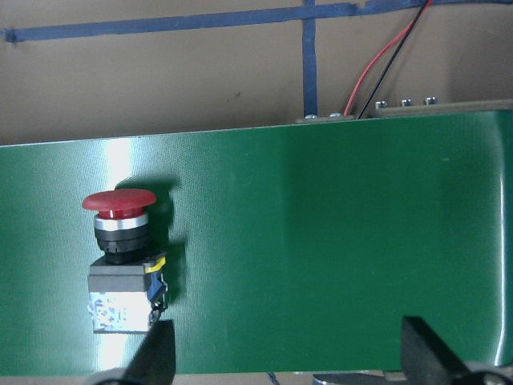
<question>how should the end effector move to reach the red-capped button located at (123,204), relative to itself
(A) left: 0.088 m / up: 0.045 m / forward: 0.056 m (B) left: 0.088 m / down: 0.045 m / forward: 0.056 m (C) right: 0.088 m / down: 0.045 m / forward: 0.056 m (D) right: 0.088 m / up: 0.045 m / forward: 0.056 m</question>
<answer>A</answer>
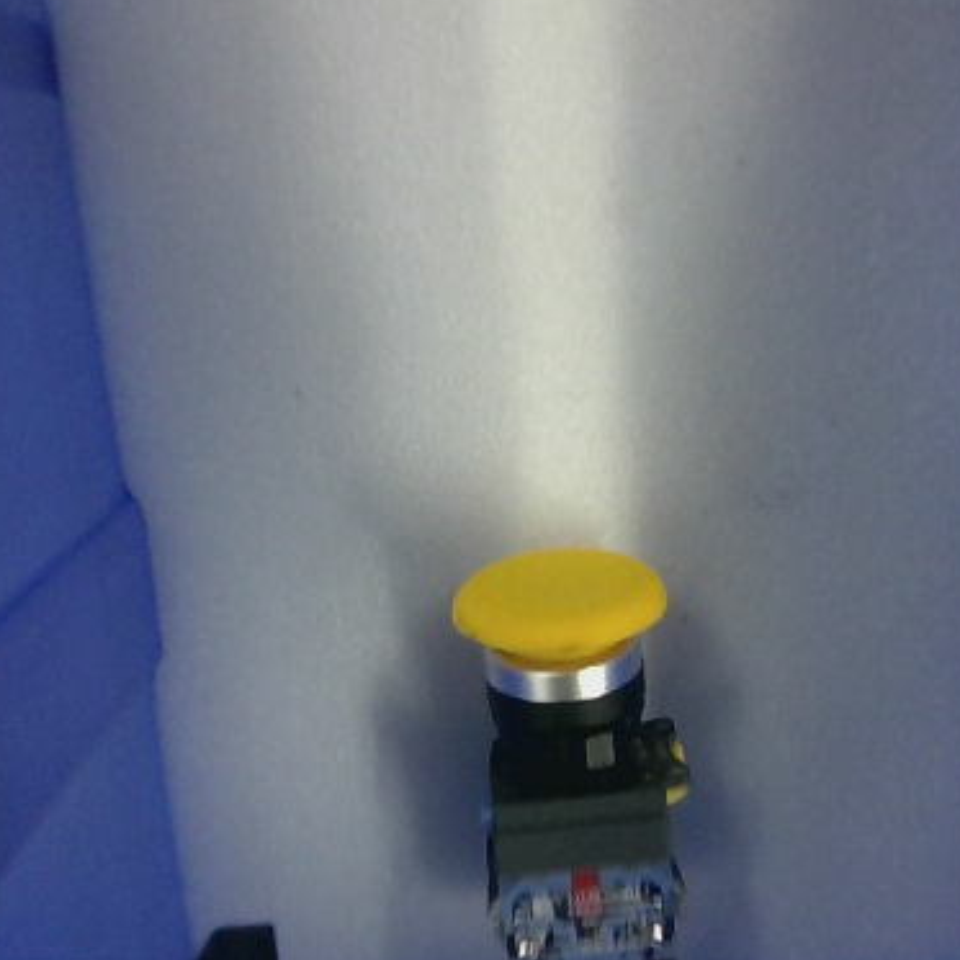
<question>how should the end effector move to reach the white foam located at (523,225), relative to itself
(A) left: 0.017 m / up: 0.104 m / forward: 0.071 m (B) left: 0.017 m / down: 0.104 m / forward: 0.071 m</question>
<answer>A</answer>
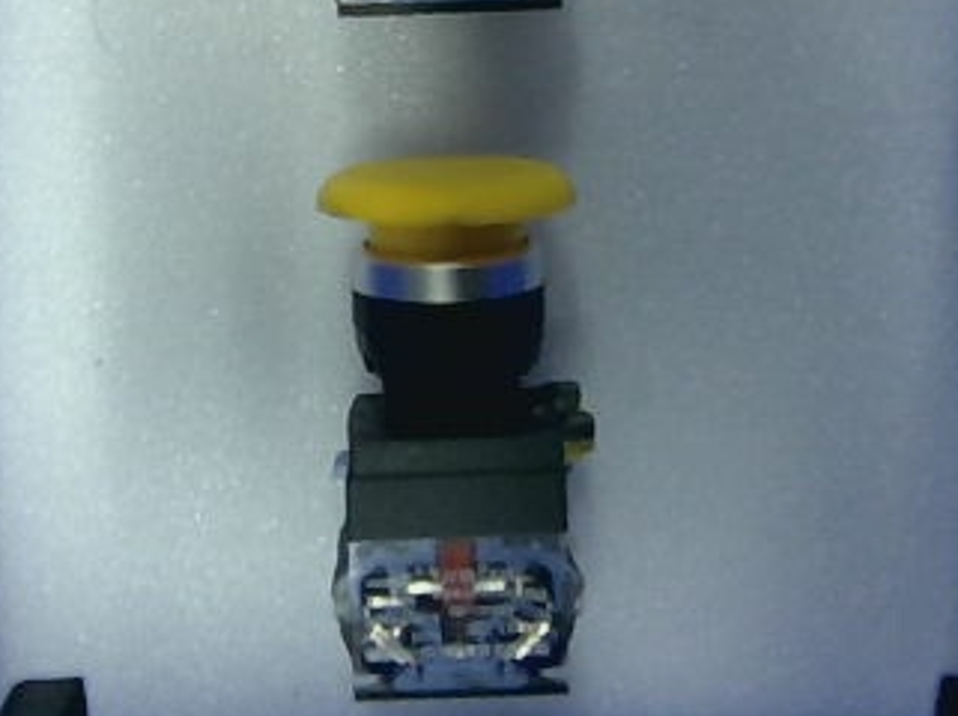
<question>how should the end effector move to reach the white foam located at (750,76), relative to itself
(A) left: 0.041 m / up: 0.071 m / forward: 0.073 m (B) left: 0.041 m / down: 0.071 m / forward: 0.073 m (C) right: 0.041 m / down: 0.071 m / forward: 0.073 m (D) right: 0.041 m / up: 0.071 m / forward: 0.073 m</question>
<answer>D</answer>
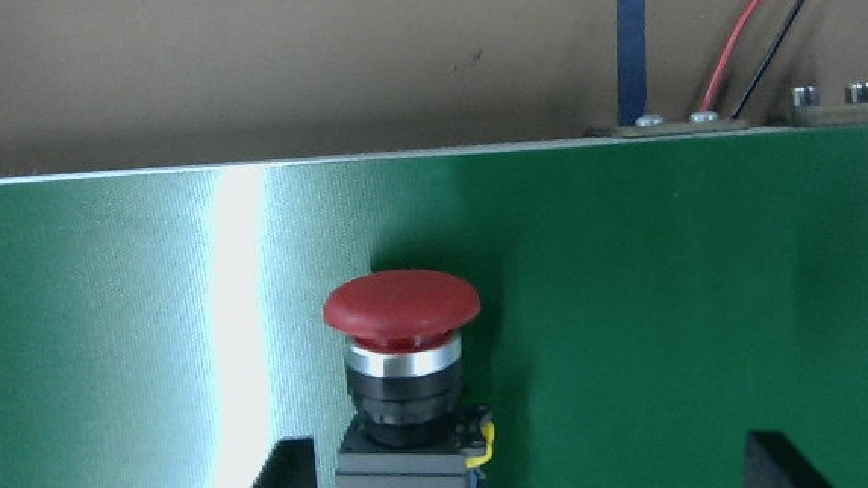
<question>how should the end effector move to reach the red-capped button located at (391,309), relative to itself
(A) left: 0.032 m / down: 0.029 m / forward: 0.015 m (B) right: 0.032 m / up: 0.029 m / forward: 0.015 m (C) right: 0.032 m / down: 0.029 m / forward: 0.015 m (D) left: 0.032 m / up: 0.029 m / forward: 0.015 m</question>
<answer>D</answer>
